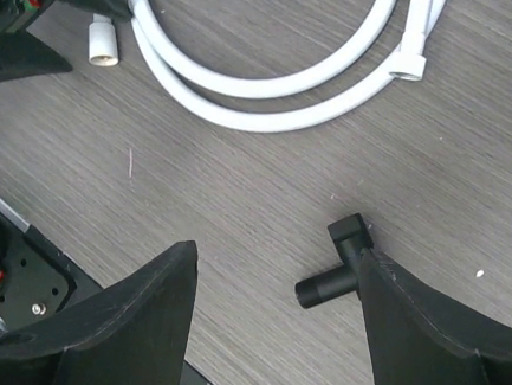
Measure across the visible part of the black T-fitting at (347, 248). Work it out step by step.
Actual span ≈ 6.8 cm
Opposite edges: (317, 304), (364, 219)
Span in the image = √((364 - 317)² + (304 - 219)²) = 97 px
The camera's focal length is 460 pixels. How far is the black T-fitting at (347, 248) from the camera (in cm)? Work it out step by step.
Distance = focal length × actual span / span in the image = 460 × 6.8 / 97 = 32.2 cm
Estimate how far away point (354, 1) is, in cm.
33.4
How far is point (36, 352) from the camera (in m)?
0.064
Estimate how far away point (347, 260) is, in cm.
31.5
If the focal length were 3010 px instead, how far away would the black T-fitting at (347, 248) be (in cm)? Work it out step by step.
Distance = focal length × actual span / span in the image = 3010 × 6.8 / 97 = 211.0 cm
